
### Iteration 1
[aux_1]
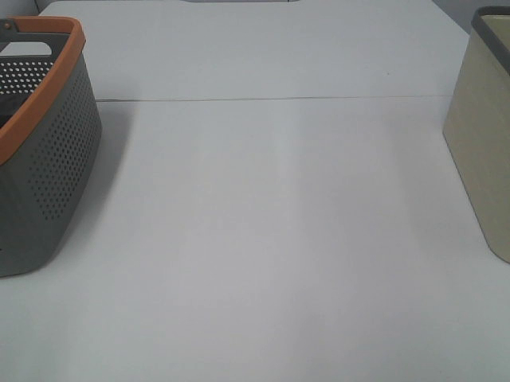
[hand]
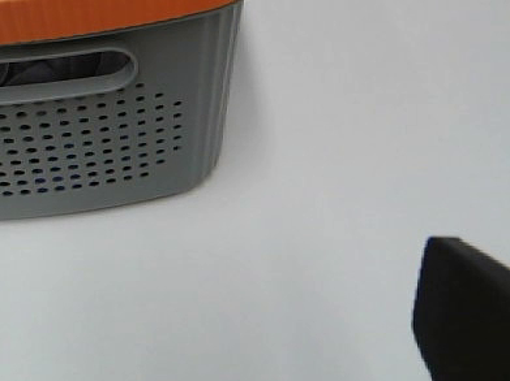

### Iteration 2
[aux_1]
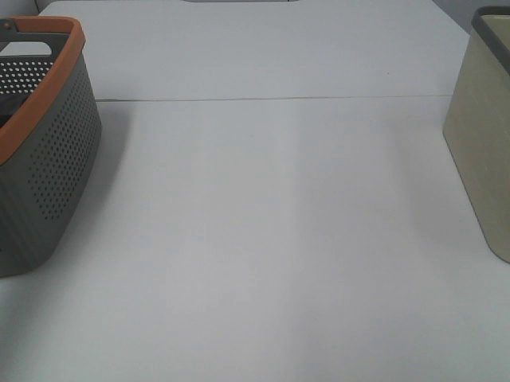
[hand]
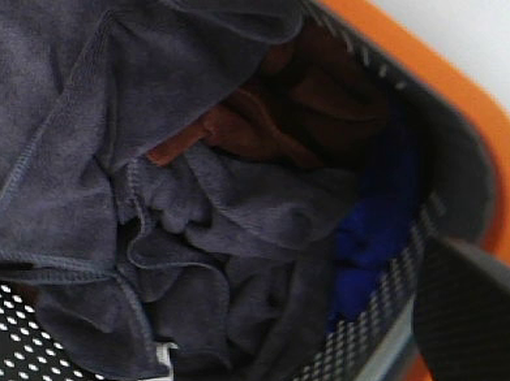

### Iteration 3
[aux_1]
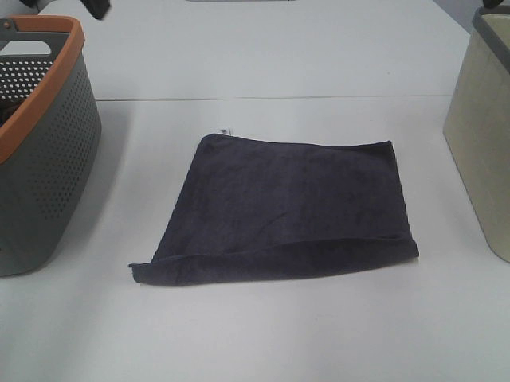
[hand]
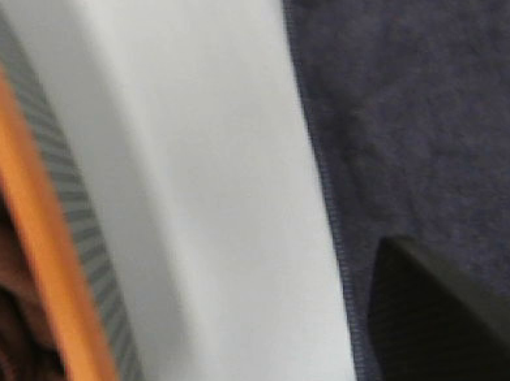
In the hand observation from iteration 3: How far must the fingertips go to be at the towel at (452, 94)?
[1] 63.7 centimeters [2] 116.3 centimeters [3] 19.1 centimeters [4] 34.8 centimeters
4
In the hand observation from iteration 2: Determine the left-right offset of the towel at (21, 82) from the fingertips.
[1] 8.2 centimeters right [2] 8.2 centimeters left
2
